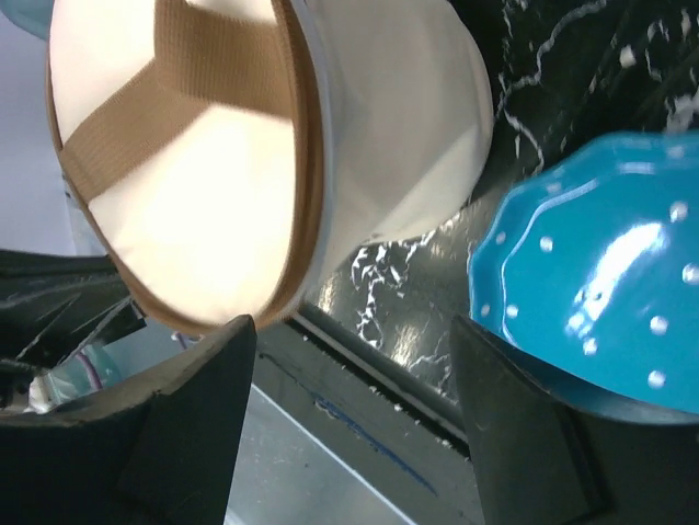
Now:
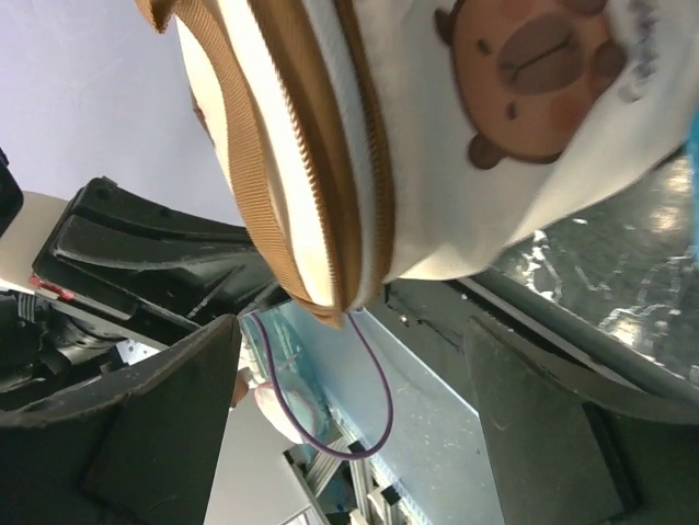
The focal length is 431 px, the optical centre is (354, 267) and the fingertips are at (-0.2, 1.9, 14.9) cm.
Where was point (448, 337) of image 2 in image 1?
[288, 370]
